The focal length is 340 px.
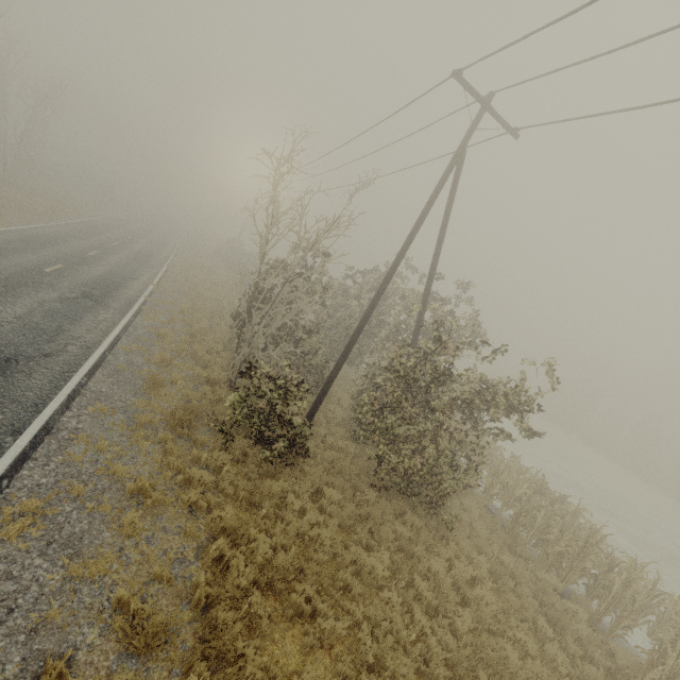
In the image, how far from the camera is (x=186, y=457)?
8.27 metres

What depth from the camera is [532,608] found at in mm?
8320

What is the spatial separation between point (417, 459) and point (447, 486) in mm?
1021

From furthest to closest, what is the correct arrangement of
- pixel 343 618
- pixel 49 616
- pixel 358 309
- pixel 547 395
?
pixel 547 395
pixel 358 309
pixel 343 618
pixel 49 616

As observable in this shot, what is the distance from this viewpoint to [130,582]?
5172mm

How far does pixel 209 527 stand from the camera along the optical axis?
674cm

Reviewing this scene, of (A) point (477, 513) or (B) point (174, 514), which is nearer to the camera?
(B) point (174, 514)

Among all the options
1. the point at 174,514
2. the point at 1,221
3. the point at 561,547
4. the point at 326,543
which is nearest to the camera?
the point at 174,514

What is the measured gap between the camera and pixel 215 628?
5.14 metres

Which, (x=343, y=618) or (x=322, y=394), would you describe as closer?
(x=343, y=618)

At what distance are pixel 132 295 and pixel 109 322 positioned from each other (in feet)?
14.4

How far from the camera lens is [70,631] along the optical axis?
14.4 ft

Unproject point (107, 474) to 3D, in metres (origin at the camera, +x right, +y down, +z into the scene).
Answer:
(-4.68, 2.71, 6.85)

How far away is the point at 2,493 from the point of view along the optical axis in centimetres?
557

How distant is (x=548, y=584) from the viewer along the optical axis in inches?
369

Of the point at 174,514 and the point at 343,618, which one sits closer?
the point at 343,618

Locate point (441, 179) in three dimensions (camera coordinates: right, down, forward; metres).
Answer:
(3.19, -5.06, 10.68)

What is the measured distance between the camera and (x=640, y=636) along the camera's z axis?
10.2m

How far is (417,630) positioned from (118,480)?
260 inches
